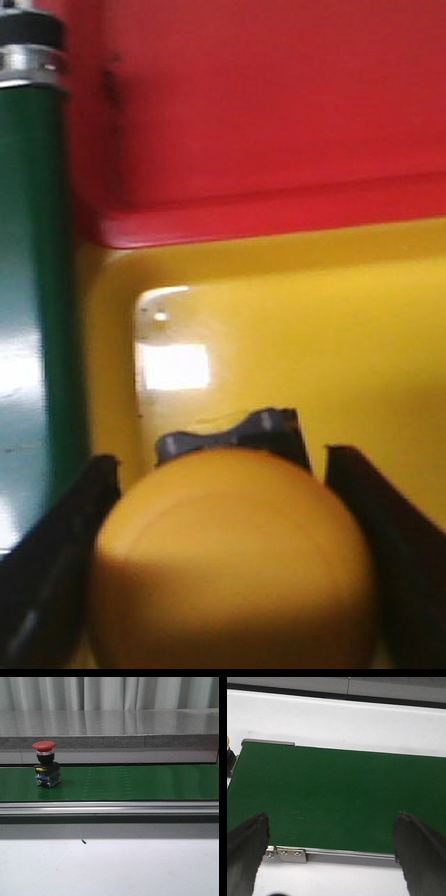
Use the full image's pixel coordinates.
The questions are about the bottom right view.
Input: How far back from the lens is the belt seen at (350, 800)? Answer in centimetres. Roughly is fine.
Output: 29 cm.
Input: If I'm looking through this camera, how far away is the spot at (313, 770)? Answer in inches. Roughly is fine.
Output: 12 in.
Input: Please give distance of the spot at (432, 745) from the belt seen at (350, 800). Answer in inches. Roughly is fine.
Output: 10 in.
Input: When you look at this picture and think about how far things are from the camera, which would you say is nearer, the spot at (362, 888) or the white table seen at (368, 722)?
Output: The spot at (362, 888).
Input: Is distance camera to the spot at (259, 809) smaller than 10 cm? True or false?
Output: False.
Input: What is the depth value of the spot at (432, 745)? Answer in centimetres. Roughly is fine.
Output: 44 cm.
